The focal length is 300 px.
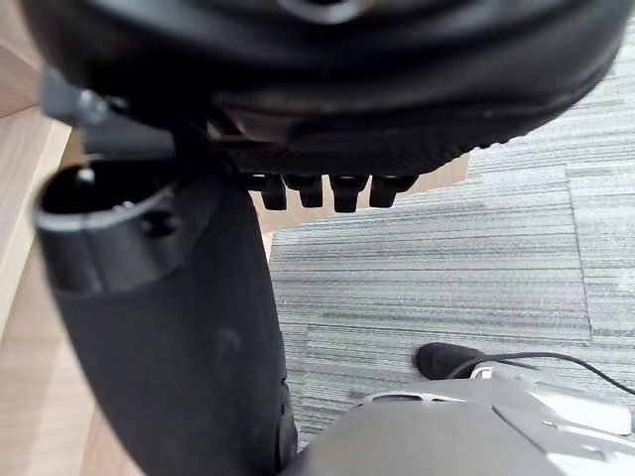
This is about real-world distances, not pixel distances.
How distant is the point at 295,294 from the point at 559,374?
0.50m

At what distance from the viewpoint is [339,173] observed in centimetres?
7.8

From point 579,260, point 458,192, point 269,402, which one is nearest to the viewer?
point 269,402

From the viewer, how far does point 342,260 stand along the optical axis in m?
0.67

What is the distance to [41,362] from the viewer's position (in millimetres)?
586

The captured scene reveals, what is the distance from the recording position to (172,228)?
0.04m

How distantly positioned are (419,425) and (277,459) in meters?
0.04

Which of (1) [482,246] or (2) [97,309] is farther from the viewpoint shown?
(1) [482,246]

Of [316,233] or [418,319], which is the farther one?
[316,233]

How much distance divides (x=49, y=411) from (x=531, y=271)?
0.98 metres

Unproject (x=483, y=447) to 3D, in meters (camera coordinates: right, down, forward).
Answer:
(0.042, 0.054, 0.078)

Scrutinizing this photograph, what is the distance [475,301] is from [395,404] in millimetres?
533

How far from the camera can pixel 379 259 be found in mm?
643

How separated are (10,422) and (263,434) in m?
0.79

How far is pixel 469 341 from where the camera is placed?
542 mm

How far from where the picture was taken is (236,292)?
5.5cm

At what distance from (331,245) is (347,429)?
609 millimetres

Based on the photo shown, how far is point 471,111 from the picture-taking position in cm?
4.9

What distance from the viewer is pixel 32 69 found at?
0.28 metres

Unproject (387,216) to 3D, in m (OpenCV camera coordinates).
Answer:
(0.143, -0.054, 0.666)

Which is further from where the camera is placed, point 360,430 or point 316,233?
point 316,233

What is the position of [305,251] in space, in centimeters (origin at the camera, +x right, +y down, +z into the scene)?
(-4.3, 2.5, 70.7)

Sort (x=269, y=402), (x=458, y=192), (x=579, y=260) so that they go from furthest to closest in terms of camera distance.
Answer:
(x=458, y=192)
(x=579, y=260)
(x=269, y=402)
